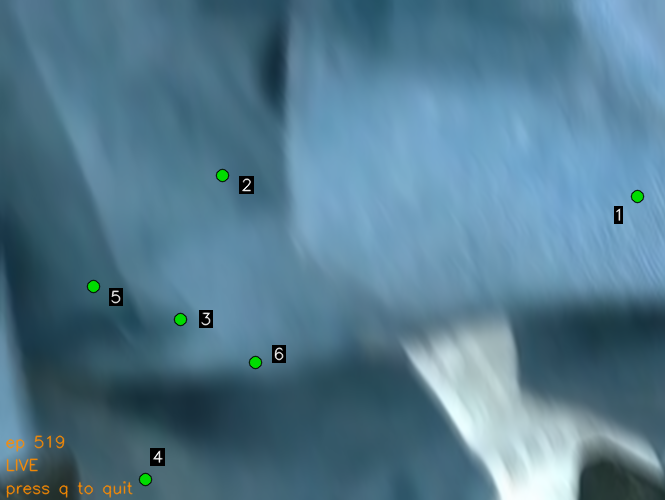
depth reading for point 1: 163 mm.
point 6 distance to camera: 225 mm.
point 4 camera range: 306 mm.
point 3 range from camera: 233 mm.
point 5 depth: 250 mm.
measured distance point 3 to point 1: 118 mm.
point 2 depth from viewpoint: 228 mm.
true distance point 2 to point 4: 128 mm.
